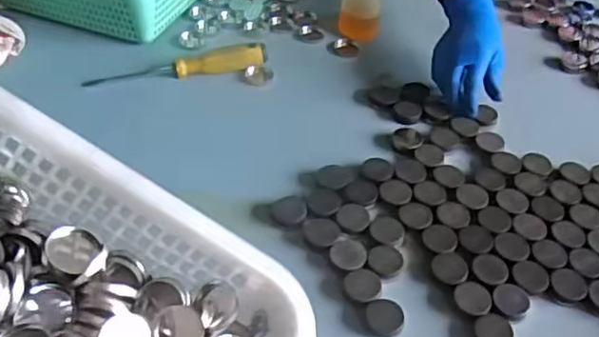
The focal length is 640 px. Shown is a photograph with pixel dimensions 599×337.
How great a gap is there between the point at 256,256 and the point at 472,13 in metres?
0.44

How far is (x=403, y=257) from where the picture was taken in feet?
1.90

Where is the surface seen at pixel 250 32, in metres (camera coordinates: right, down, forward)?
(-0.065, -0.180, 0.847)

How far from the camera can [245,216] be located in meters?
0.63

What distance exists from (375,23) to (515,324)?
443mm

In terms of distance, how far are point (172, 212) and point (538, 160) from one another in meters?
0.42

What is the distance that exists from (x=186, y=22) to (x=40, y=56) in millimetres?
183

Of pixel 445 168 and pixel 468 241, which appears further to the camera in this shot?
pixel 445 168

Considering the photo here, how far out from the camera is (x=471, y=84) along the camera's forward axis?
712 mm

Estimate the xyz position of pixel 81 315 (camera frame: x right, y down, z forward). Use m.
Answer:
(-0.137, 0.093, 0.422)

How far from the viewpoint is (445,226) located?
1.981 ft

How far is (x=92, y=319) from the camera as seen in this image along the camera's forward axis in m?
0.42

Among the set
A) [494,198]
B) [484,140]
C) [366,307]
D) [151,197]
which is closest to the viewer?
[151,197]

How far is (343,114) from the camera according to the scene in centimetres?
73.3

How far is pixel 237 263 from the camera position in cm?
46.2

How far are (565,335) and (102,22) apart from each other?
0.64 m

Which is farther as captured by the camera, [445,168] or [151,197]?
[445,168]

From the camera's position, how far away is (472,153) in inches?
26.86

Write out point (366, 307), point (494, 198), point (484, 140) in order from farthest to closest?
1. point (484, 140)
2. point (494, 198)
3. point (366, 307)

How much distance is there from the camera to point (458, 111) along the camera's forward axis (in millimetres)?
722

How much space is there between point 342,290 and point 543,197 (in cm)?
23.9

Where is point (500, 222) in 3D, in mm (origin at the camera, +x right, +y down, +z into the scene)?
(197, 53, 612)
